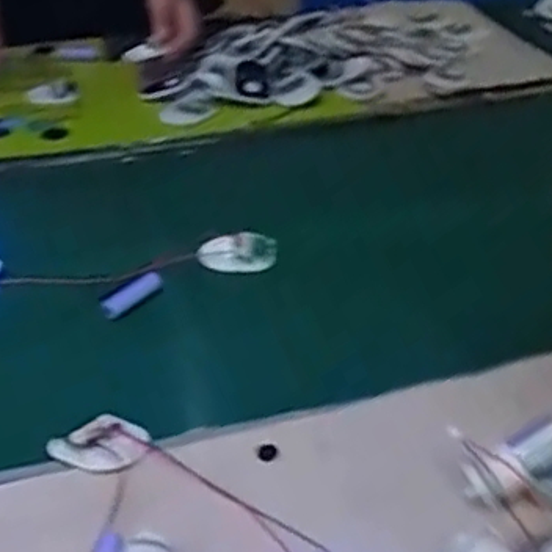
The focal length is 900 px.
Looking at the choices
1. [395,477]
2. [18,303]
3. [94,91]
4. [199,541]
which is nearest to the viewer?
[199,541]

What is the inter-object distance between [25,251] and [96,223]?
0.078 metres

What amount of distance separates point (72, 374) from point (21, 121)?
323mm

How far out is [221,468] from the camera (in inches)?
21.07

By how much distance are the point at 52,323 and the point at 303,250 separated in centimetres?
22.3

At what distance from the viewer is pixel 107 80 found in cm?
99.9

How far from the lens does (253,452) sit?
538mm

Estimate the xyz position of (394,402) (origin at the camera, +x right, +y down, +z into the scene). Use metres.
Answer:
(0.072, 0.077, 0.556)

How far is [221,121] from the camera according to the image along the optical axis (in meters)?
0.932

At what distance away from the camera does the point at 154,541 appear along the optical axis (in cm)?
46.7

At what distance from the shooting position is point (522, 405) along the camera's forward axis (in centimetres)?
56.6

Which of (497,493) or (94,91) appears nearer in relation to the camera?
(497,493)

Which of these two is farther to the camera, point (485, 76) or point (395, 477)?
point (485, 76)

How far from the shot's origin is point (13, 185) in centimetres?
88.0

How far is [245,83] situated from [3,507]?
1.884 feet

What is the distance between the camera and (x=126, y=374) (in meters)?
0.758

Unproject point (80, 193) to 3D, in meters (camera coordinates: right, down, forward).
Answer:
(-0.199, -0.084, 0.907)

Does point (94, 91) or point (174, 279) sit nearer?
point (174, 279)

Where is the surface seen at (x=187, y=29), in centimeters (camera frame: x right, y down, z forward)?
(-10.4, -28.9, 104.1)

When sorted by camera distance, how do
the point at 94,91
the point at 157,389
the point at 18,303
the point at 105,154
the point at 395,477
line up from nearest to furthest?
the point at 395,477
the point at 18,303
the point at 157,389
the point at 105,154
the point at 94,91

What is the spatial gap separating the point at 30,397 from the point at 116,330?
92 millimetres

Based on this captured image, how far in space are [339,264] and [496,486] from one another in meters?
0.321

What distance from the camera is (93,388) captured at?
2.477 feet
